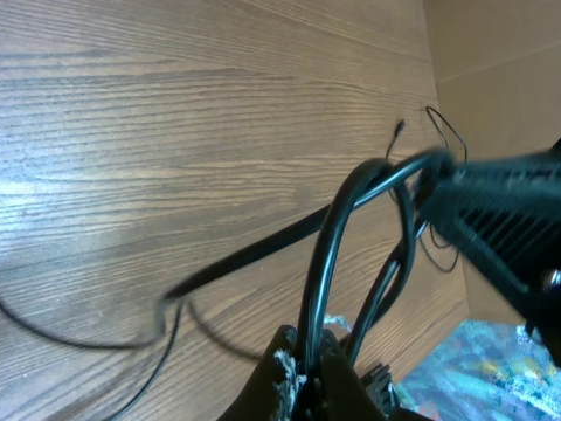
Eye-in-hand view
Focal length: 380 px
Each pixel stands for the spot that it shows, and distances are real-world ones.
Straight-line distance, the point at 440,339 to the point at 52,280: 75.0cm.
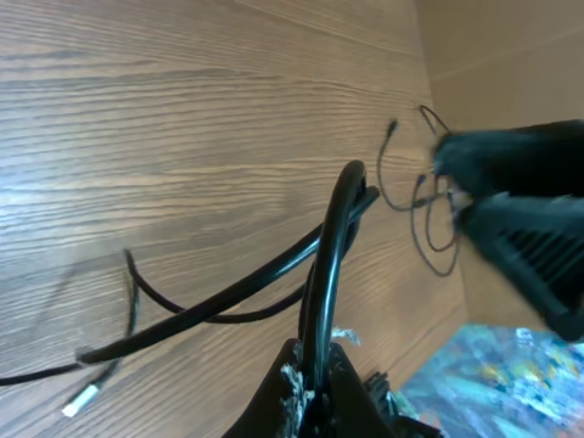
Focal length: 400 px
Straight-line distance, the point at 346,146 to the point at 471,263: 48.7cm.
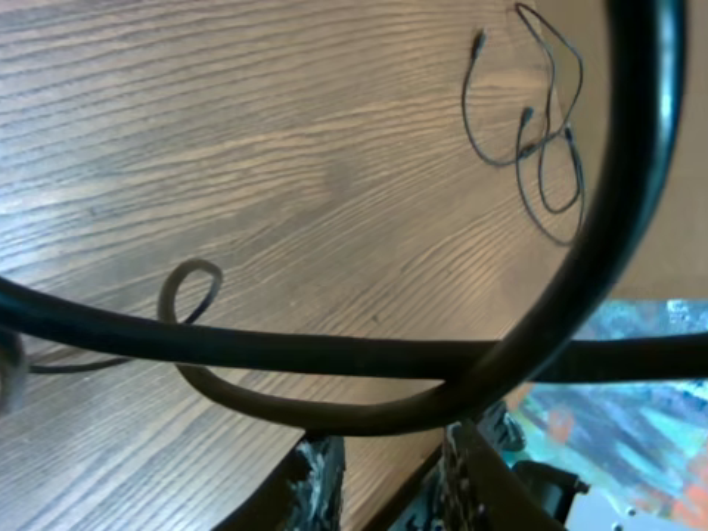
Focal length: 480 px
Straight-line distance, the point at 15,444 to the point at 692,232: 87.0cm.
